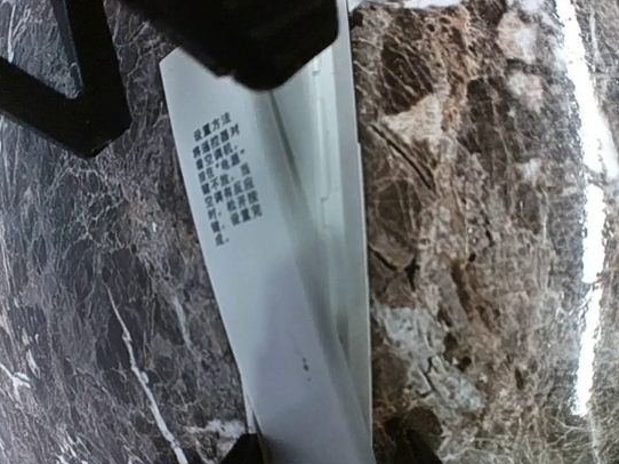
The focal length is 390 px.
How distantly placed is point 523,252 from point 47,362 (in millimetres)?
215

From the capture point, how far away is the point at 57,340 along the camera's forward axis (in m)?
0.158

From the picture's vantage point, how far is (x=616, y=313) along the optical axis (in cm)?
7.7

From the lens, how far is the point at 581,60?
75 millimetres

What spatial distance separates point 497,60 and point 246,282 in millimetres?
80

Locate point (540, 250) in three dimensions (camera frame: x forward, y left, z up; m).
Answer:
(0.084, -0.056, -0.004)

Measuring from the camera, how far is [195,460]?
0.132 meters

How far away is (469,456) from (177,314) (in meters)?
0.103

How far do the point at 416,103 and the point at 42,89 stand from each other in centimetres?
8.8

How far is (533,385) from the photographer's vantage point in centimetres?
8.7

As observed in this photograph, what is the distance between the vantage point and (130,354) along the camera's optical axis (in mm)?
138

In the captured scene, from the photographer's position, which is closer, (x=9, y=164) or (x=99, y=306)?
(x=99, y=306)

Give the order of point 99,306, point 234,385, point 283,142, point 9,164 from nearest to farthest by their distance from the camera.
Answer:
point 283,142, point 234,385, point 99,306, point 9,164

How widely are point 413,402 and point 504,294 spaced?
3.9cm

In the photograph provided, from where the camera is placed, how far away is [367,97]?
0.315 ft

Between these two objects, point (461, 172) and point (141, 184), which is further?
point (141, 184)

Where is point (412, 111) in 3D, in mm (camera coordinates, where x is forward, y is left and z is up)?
(92, -26, 30)

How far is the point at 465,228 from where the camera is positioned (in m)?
0.091

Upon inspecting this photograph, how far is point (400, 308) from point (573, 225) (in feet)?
0.162

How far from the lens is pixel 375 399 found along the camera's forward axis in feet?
0.339

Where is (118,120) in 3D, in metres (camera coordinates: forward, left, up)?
(0.082, 0.045, 0.026)

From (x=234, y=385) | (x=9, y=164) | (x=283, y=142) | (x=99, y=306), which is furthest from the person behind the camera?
(x=9, y=164)

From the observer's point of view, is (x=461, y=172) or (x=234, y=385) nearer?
(x=461, y=172)
